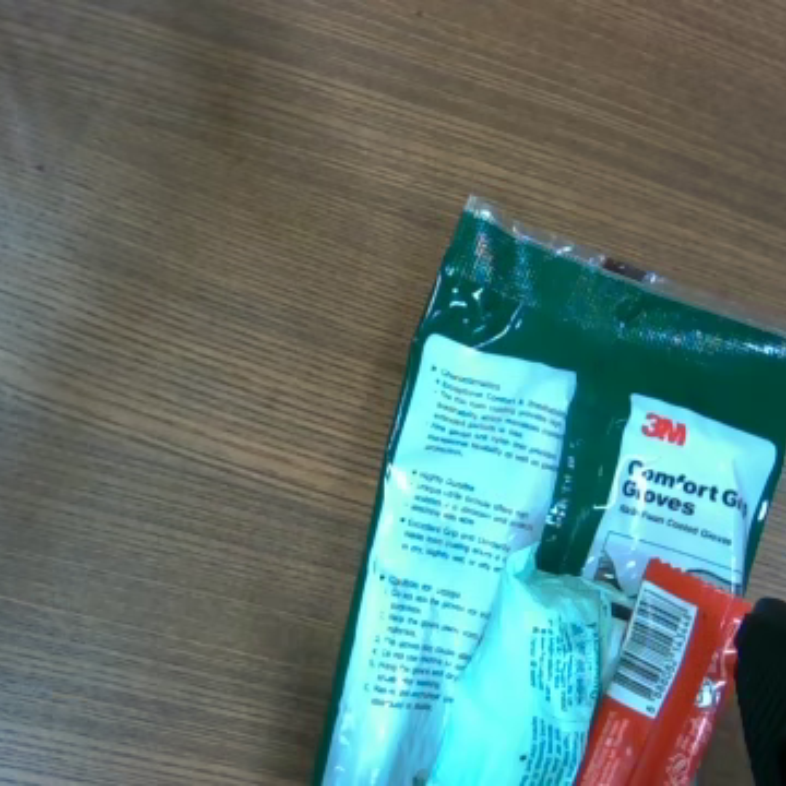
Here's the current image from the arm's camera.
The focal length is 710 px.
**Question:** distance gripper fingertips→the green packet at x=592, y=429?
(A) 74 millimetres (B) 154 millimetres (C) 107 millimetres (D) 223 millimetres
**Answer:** (B)

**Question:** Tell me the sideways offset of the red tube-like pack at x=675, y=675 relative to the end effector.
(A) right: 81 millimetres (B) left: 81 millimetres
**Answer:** (A)

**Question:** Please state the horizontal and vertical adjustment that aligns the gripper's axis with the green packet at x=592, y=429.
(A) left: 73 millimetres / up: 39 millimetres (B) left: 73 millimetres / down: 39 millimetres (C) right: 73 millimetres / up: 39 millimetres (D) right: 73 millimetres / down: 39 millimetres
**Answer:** (D)

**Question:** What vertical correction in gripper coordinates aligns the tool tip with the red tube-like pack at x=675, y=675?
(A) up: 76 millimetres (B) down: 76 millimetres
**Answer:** (B)

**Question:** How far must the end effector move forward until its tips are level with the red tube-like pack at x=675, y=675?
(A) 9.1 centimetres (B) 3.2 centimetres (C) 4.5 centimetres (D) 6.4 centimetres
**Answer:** (D)

